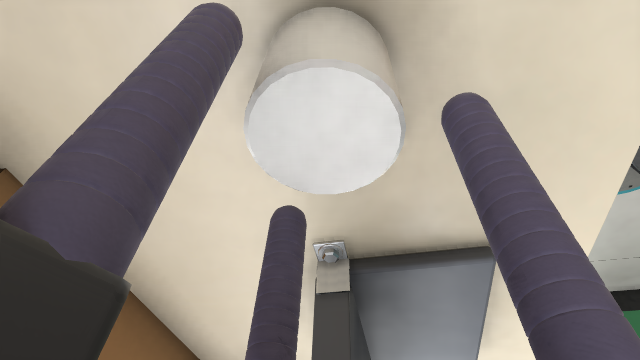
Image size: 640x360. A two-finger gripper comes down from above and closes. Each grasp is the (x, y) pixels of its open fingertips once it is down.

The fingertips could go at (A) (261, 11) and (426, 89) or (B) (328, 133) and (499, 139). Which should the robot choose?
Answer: A

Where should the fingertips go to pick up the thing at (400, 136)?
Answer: [[231, 92], [422, 100]]

